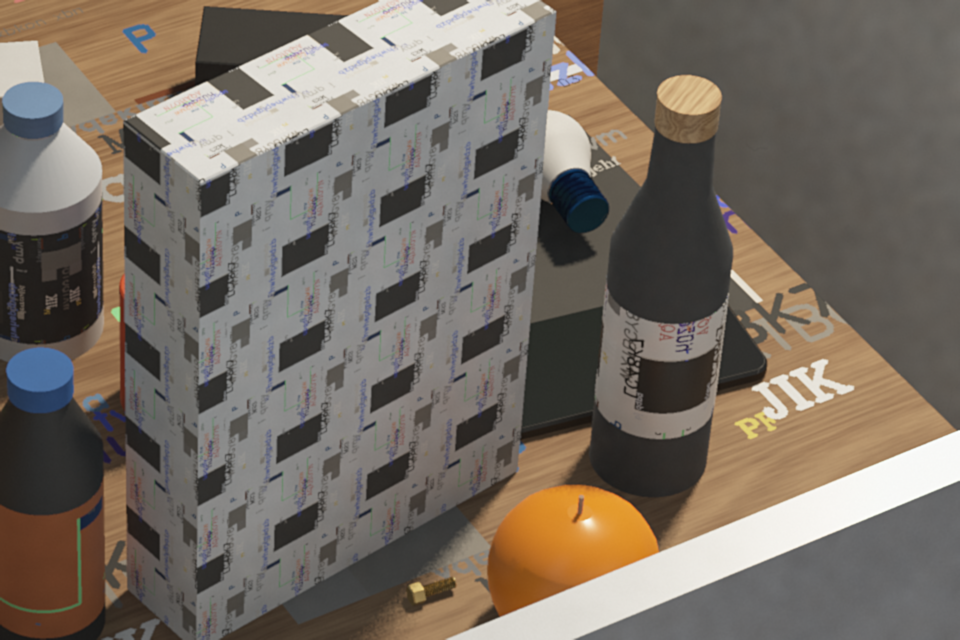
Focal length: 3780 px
Query: How far is the bulb at pixel column 571, row 175 from where the picture was taken?
Result: Approx. 2.03 meters
Query: Need the closer of pixel column 191, row 451 and pixel column 777, row 245 to the camera.
Result: Pixel column 191, row 451
Query: What is the depth value of the bottle at pixel column 665, row 307?
Result: Approx. 1.81 meters
Query: Estimate the camera's range to the bolt at pixel column 427, row 590.
Result: Approx. 1.83 meters
Query: Given 1 meter, is pixel column 695, row 426 nearer the camera than that?
Result: No
Query: What's the depth of pixel column 678, row 141 in this frame?
Result: Approx. 1.77 meters
Query: How far from the camera would you say pixel column 626, row 454 is?
Result: Approx. 1.88 meters
